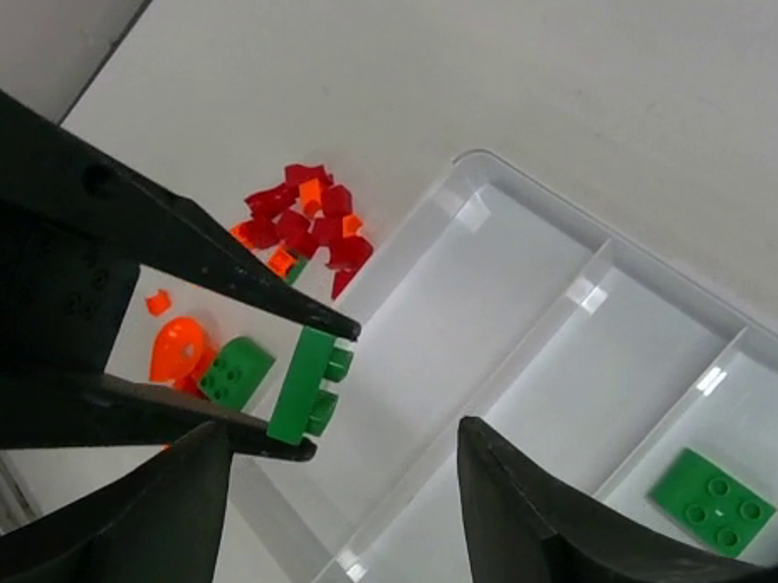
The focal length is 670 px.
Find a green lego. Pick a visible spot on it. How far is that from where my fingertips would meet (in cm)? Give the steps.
Where the fingertips would meet: pixel (342, 433), depth ≈ 14.9 cm
Green lego: pixel (704, 501), depth ≈ 31.0 cm
Forward = object depth − fingertip depth = 31.0 − 14.9 = 16.1 cm
Right of the fingertips ≈ 16.4 cm
Down from the fingertips ≈ 5.3 cm
Total distance = √(forward² + right² + down²) = √(16.1² + 16.4² + 5.3²) = 23.6 cm
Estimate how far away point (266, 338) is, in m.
0.475
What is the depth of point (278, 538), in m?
0.425
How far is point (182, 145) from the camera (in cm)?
55.9
